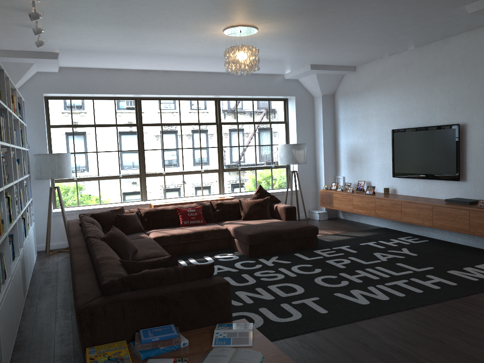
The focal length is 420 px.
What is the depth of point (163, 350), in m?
2.66
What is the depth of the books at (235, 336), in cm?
280.5
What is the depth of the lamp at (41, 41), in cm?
487.4
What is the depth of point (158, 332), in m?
2.66
